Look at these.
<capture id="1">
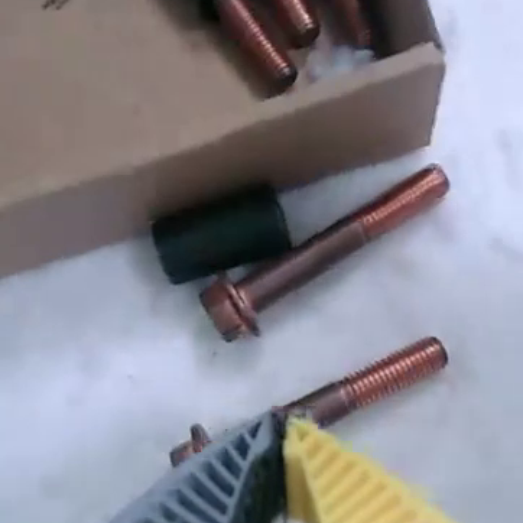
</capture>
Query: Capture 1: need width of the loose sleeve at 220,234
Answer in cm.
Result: 2.2 centimeters.
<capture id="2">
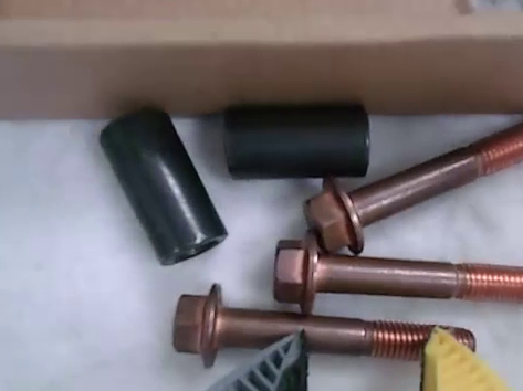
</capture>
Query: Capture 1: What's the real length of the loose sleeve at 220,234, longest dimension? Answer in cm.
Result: 4.2 centimeters.
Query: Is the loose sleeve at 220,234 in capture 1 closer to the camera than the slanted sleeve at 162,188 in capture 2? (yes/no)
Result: No.
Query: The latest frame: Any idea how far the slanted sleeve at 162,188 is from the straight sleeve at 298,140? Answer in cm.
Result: 4.6 centimeters.
